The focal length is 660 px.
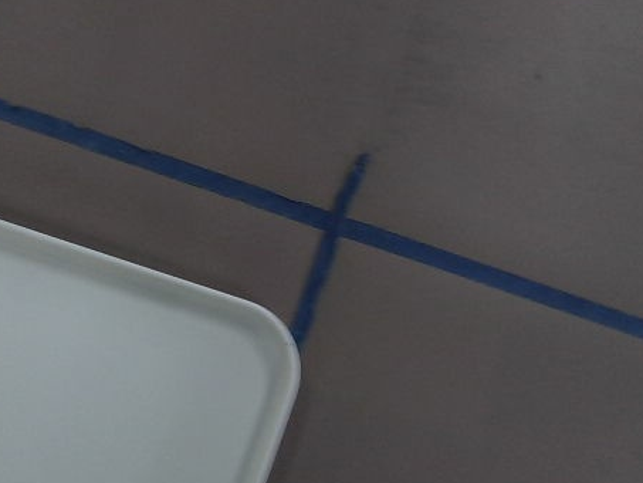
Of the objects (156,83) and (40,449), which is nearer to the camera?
(40,449)

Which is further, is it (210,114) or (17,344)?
(210,114)

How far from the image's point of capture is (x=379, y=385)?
32.0cm

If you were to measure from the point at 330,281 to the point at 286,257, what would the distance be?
2.5 centimetres

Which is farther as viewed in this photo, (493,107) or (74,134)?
(493,107)

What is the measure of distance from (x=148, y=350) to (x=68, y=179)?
0.293ft

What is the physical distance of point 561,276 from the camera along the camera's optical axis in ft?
1.14

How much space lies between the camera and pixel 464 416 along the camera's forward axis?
0.33 m

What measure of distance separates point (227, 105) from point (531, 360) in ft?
0.65

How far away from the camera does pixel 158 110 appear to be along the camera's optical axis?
0.32 m

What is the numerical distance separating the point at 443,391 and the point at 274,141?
0.15 m

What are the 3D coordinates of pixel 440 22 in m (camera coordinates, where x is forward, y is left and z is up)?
(0.360, -0.062, 0.115)

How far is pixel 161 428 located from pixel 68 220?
106 millimetres

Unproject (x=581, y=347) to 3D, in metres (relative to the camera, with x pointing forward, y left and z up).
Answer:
(0.344, -0.132, -0.054)

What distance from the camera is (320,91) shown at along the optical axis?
0.34 metres

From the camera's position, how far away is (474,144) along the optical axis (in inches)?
13.83

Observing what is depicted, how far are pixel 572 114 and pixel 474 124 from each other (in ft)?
0.18

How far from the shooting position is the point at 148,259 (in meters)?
0.31

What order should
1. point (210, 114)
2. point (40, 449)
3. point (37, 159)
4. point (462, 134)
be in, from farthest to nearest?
1. point (462, 134)
2. point (210, 114)
3. point (37, 159)
4. point (40, 449)

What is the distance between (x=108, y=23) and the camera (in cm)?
32.5

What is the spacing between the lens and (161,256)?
310 millimetres

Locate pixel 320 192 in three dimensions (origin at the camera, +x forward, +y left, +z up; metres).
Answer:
(0.331, 0.001, 0.024)

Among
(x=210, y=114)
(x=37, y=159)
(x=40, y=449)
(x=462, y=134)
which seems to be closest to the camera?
(x=40, y=449)
